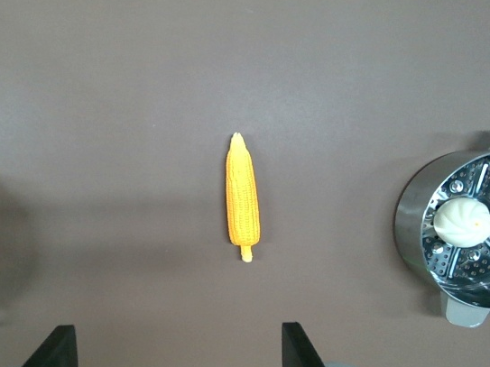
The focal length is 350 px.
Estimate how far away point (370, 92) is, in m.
0.55
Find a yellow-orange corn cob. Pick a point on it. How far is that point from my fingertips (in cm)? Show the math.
Where the fingertips would meet: at (180, 327), depth ≈ 16.4 cm
Yellow-orange corn cob: at (240, 180), depth ≈ 54.7 cm
Ahead = object depth - fingertip depth = 54.7 - 16.4 = 38.3 cm
Right of the fingertips ≈ 6.9 cm
Down from the fingertips ≈ -9.1 cm
Distance = √(ahead² + right² + down²) = √(38.3² + 6.9² + (-9.1)²) = 40.0 cm
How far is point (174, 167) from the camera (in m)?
0.58
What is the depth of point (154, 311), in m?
0.62
